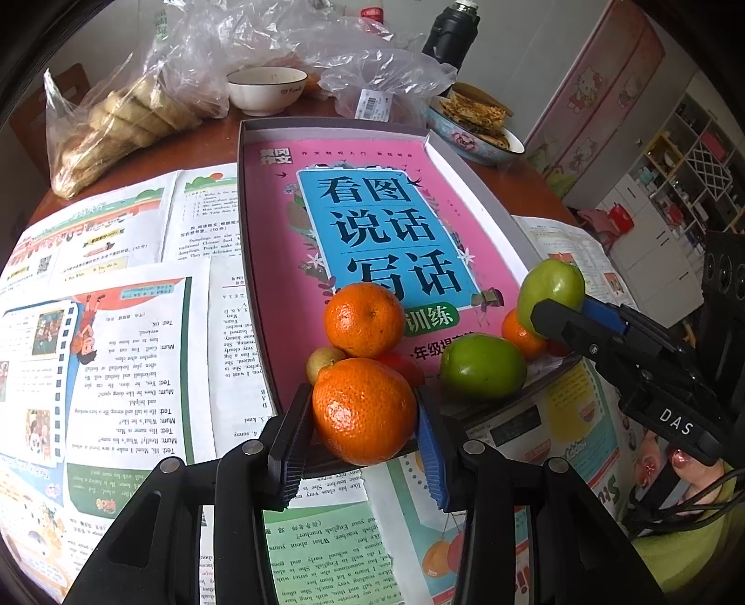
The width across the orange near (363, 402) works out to 1.5 in.
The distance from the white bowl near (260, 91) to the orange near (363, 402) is 14.3 in.
